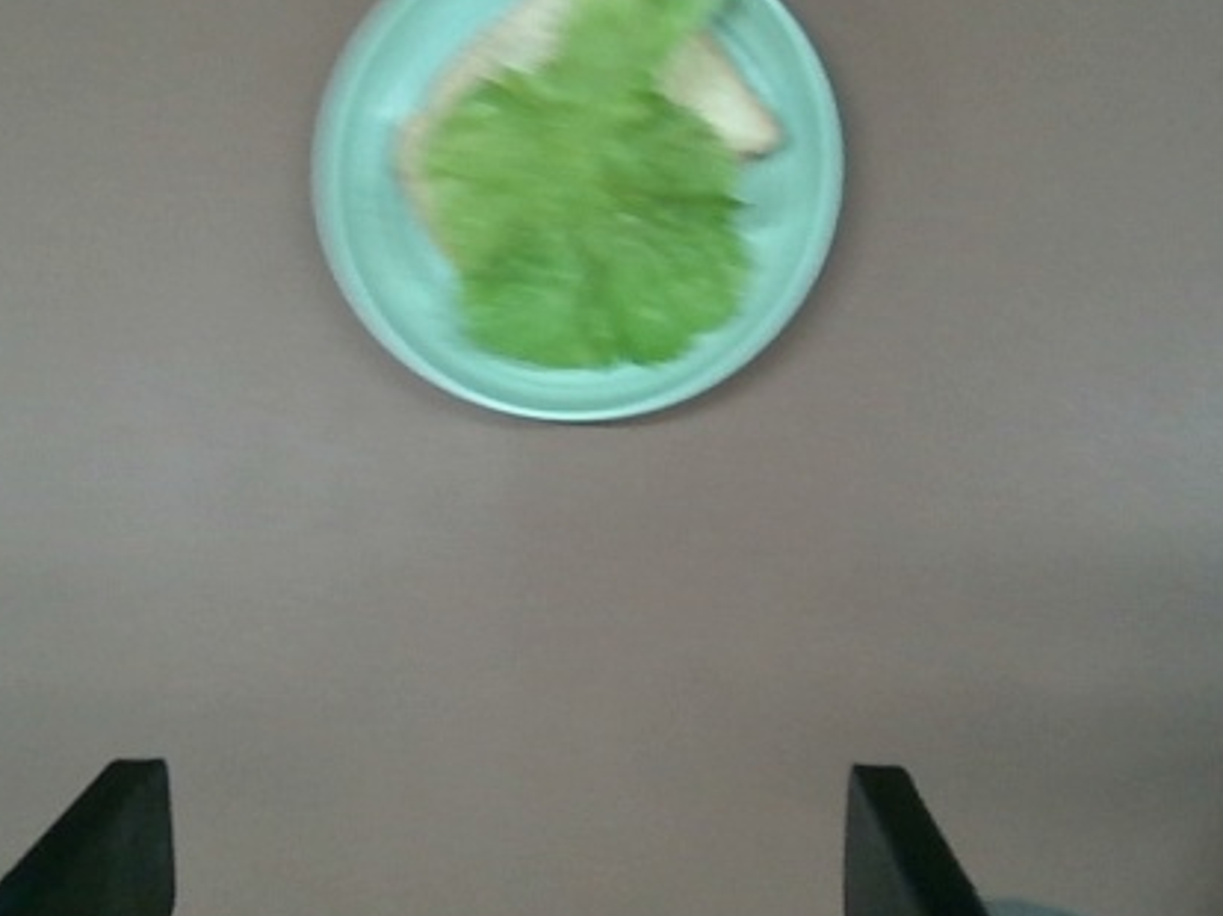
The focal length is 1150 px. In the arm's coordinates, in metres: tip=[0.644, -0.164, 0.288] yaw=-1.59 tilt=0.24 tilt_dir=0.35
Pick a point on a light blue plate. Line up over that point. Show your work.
Light blue plate: at (397, 282)
Going straight down, the gripper lands at: (619, 656)
Error right in the image ≈ -0.083 m
Error up in the image ≈ 0.147 m
Image right, in the arm's axes = (cos(yaw), sin(yaw)) = (cos(-1.59), sin(-1.59)) = (-0.019, -1.000)
Image up, in the arm's axes = (-sin(yaw), cos(yaw)) = (1.000, -0.019)
Move = error right * image right + error up * image up = -0.083 * (-0.019, -1.000) + 0.147 * (1.000, -0.019) = (0.149, 0.080) m
New position = tip + move = (0.644, -0.164) + (0.149, 0.080) = (0.793, -0.084) m
Distance to move = sqrt(0.149^2 + 0.080^2) = 0.169 m
Already lined up (within 0.02 m)? 0.169 >= 0.02, so no
